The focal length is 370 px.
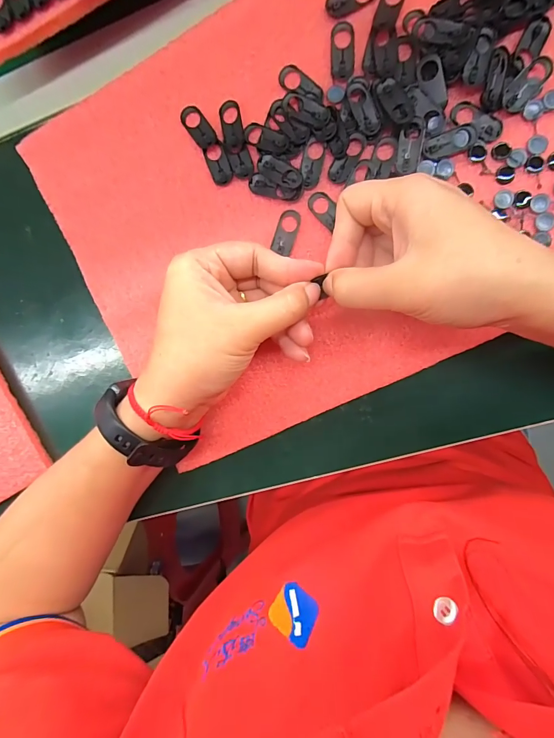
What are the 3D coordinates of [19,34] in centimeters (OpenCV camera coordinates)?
(-15.9, -20.6, 23.0)

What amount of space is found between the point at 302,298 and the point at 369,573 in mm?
157

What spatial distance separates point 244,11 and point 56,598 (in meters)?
0.393

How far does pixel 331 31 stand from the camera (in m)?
0.231

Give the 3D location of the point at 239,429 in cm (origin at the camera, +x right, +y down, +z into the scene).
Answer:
(-2.6, 4.3, 26.1)

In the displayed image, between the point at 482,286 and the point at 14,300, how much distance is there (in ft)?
1.040

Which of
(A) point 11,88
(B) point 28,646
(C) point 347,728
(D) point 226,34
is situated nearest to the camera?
(C) point 347,728

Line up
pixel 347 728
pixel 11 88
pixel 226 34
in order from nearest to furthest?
pixel 347 728
pixel 226 34
pixel 11 88

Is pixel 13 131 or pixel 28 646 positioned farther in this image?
pixel 13 131

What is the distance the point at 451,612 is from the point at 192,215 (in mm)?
273

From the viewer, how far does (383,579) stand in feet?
0.665

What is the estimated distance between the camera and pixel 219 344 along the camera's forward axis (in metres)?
0.188

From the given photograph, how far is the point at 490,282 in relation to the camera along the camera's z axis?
0.524 feet

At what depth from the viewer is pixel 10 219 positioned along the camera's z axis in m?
0.282

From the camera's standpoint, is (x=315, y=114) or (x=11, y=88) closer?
(x=315, y=114)

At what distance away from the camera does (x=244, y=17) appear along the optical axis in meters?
0.236

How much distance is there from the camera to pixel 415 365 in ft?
0.786

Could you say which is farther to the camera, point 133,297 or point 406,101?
point 133,297

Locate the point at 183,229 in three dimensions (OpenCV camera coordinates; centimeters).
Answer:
(-6.4, -9.6, 25.6)

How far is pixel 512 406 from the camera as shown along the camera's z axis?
249mm

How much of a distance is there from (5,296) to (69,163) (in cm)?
11.2

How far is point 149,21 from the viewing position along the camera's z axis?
0.825 feet

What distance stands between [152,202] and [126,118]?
6.0 cm
